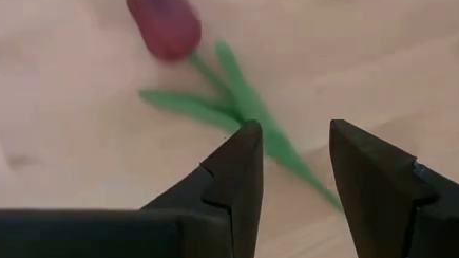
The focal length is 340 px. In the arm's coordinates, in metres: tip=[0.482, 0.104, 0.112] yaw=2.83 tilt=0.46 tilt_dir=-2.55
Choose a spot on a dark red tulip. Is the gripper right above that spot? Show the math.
Dark red tulip: at (165, 18)
Spot straight below the gripper: (229, 111)
Gap right in the picture ~ -0.038 m
Gap up in the picture ~ 0.051 m
Picture right, in the arm's axes = (cos(yaw), sin(yaw)) = (cos(2.83), sin(2.83)) = (-0.952, 0.307)
Picture up, in the arm's axes = (-sin(yaw), cos(yaw)) = (-0.307, -0.952)
Move = gap right * picture right + gap up * picture up = -0.038 * (-0.952, 0.307) + 0.051 * (-0.307, -0.952) = (0.021, -0.060) m
New position = tip + move = (0.482, 0.104) + (0.021, -0.060) = (0.503, 0.044) m
Distance to move = sqrt(0.021**2 + (-0.060)**2) = 0.064 m
Lined up (within 0.02 m)? 0.064 >= 0.02, so no
